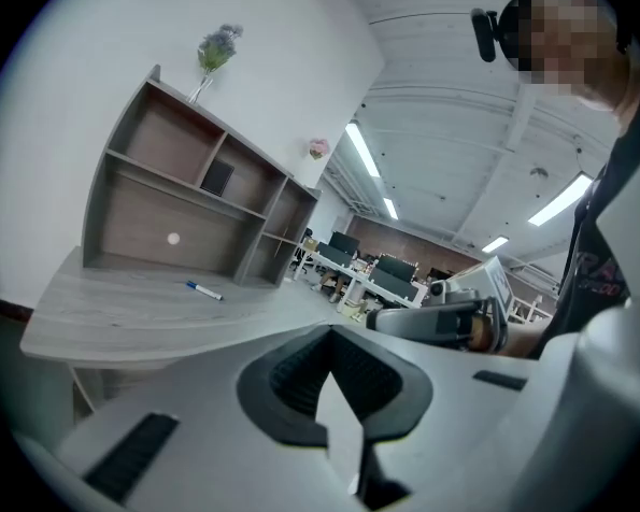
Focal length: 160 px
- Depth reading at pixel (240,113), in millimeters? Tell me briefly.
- Roughly 518 mm from the viewpoint.
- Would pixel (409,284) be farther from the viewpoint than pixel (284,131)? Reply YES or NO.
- YES
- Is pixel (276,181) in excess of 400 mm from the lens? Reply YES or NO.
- YES
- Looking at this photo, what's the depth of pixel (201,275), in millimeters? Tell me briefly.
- I'd estimate 633 mm.
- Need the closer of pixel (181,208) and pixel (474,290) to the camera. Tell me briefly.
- Pixel (474,290), I think.
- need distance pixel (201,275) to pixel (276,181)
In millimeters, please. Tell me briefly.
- They're about 566 mm apart.
